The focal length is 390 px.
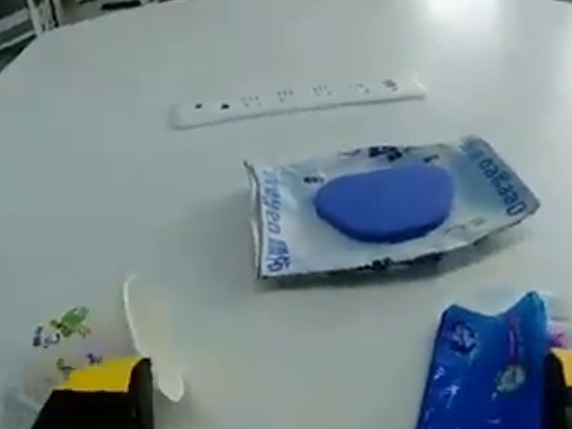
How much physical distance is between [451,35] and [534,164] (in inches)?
14.04

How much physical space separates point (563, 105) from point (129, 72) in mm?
619

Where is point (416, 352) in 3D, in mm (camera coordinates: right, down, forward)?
(76, 85, 215)

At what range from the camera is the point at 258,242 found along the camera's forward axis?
258mm

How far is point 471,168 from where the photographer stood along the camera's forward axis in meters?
0.292

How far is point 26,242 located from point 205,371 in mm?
215

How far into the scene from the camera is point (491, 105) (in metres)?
0.406

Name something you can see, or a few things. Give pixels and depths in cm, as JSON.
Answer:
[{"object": "paper cup", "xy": [105, 345], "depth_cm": 16.6}, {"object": "white round table", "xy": [114, 175], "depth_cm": 35.2}, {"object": "blue floral packet", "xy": [486, 400], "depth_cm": 17.8}, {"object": "white power strip", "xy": [298, 98], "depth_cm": 42.7}]

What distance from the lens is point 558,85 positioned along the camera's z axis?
1.472 feet

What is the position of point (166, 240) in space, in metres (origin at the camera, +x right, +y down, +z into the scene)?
(-0.093, 0.020, 0.292)

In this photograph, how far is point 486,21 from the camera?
2.120ft

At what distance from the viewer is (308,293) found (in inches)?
9.91

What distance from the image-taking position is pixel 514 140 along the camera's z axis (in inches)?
13.94

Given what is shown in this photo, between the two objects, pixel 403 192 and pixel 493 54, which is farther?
pixel 493 54

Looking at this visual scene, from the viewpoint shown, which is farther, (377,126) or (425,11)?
(425,11)

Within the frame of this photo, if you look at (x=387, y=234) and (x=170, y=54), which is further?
(x=170, y=54)

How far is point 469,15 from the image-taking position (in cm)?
66.7

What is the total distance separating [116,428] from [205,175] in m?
0.281
